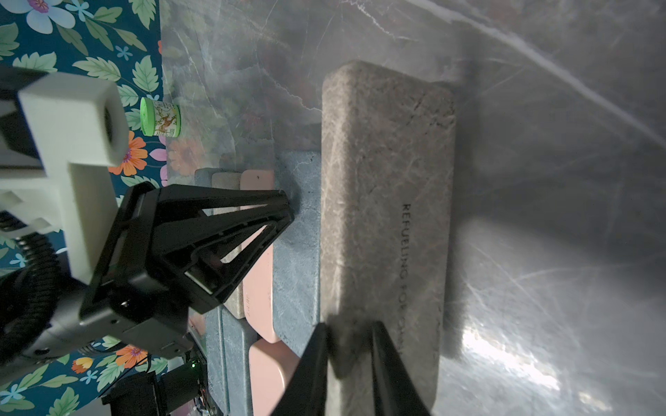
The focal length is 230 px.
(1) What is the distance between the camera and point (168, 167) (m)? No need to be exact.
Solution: around 0.56 meters
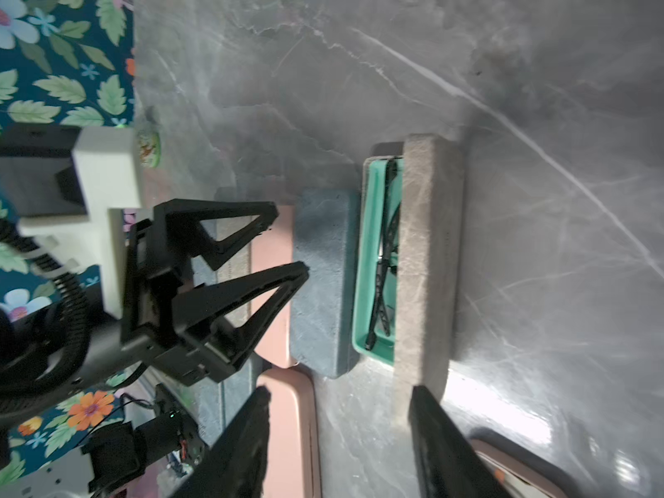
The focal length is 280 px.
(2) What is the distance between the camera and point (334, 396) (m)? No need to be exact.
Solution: around 0.30 meters
